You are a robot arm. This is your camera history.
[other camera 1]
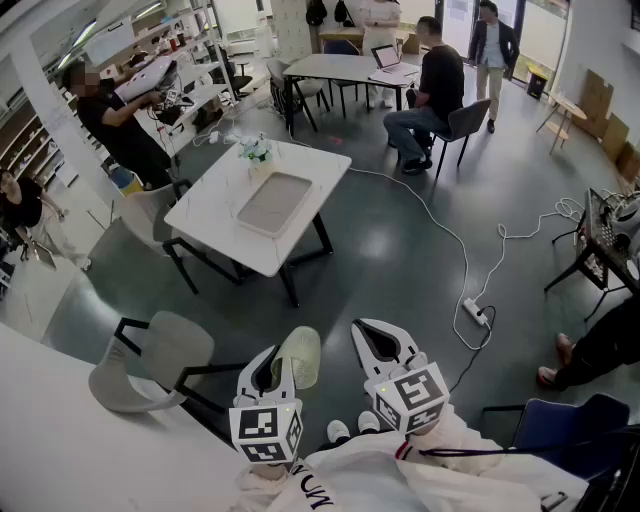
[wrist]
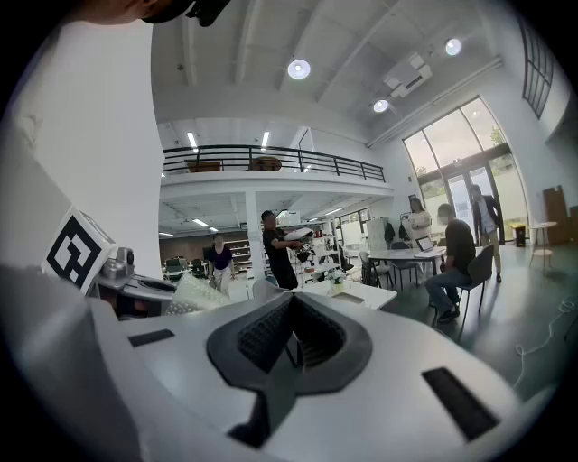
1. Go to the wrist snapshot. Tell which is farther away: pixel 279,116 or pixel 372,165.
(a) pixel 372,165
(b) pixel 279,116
a
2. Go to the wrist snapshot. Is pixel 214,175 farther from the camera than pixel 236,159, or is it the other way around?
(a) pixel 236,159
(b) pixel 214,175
a
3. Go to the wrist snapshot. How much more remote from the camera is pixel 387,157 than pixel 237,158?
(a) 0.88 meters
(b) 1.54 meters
b
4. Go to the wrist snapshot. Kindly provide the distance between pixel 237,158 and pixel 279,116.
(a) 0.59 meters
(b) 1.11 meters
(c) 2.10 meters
c
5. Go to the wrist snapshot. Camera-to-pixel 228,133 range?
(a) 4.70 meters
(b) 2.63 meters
a
